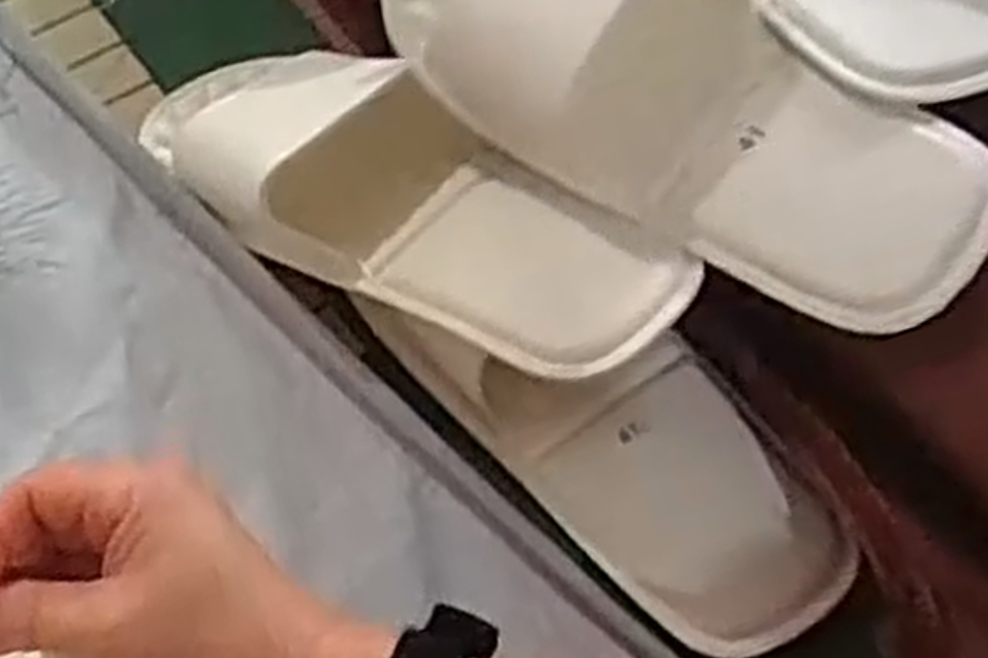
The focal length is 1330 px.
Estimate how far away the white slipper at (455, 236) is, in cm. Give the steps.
Edge pixels: (205, 75), (628, 360)
Actual span across the view ≈ 20.8 cm
Apparent span = √((628 - 205)² + (360 - 75)²) = 510 px
Depth = focal length · actual span / apparent span = 1330 · 20.8 / 510 = 54.2 cm
